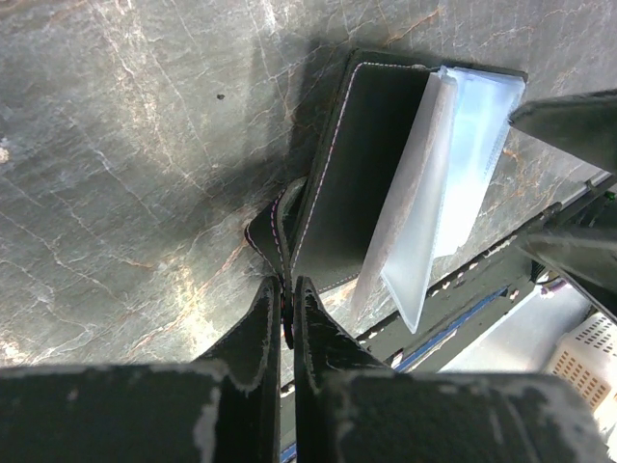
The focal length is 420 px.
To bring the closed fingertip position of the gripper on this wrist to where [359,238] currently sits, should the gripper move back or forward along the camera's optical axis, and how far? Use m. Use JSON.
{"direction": "forward", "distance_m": 0.039}

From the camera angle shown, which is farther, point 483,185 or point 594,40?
point 594,40

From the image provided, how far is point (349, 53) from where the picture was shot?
5.82 inches

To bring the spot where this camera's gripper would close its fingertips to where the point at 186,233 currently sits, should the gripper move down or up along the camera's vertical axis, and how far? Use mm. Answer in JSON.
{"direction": "up", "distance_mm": 18}

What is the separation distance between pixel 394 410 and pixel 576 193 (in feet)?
1.472

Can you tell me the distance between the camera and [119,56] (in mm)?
102

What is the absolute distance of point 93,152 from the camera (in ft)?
0.354

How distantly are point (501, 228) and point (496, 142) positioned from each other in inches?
4.58

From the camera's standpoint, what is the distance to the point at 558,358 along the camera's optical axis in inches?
28.66

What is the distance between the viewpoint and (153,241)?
132 mm

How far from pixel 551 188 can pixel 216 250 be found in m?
0.314

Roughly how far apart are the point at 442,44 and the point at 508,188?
0.151 metres

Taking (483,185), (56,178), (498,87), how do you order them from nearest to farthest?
(56,178) → (498,87) → (483,185)

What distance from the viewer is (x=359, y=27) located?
14.5 centimetres

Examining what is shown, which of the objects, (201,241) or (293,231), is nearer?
(201,241)

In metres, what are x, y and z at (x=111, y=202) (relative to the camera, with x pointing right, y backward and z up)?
(-0.057, -0.117, 0.008)

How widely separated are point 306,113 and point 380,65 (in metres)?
0.031

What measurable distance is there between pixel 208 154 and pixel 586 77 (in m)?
0.286

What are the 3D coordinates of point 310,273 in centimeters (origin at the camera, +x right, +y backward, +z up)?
(0.1, -18.3, -1.8)

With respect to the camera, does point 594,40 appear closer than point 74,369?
No

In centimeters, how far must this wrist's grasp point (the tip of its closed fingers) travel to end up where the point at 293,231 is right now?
2.6

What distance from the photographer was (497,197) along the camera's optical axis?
0.289 meters

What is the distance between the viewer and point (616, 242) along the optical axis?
16.1 centimetres

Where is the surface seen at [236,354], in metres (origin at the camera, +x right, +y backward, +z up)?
(-0.014, -0.080, -0.024)

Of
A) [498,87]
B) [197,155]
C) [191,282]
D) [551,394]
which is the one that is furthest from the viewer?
[498,87]

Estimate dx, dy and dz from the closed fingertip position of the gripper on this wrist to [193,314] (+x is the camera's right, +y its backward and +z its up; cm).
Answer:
(-3.7, -0.9, -1.3)

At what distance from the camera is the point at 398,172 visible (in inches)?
6.87
